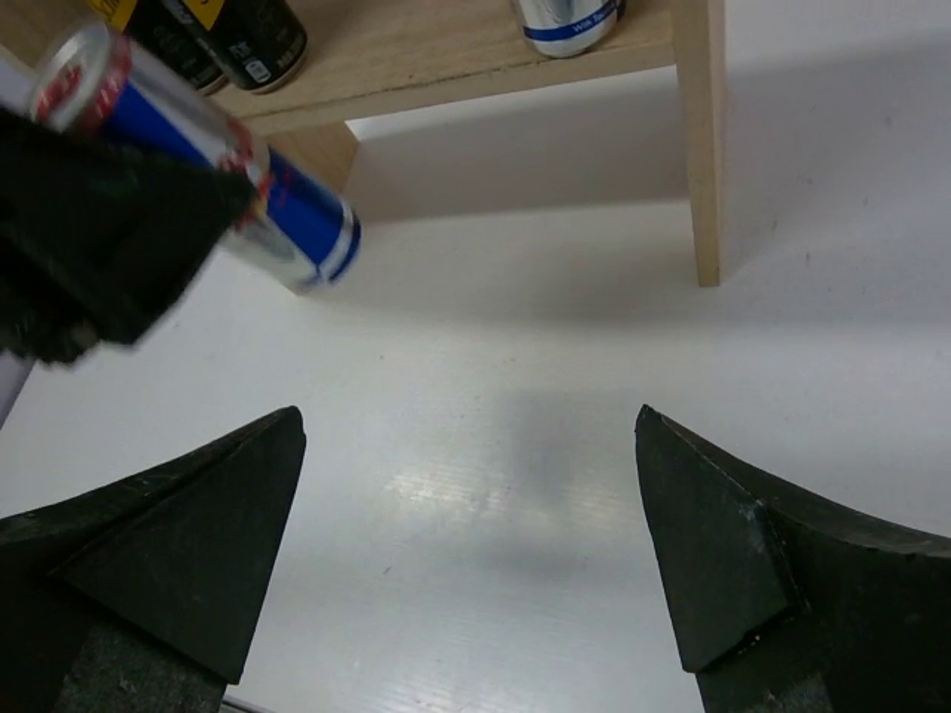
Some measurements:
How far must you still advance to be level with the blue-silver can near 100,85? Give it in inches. 4.7 inches or so.
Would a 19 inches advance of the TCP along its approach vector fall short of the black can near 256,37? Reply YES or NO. NO.
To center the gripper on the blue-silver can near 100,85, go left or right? Left for the blue-silver can near 100,85.
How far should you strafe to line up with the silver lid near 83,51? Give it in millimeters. I'd say 138 millimeters to the left.
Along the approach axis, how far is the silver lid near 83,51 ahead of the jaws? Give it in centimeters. Looks like 13.0 centimeters.
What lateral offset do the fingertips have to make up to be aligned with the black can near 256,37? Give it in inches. For the black can near 256,37: 5.0 inches to the left.
